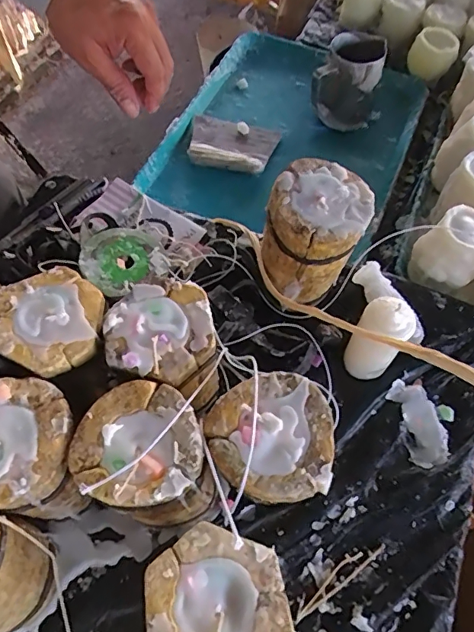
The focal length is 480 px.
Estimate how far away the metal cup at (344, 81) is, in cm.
72.7
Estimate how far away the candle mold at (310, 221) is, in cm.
47.4
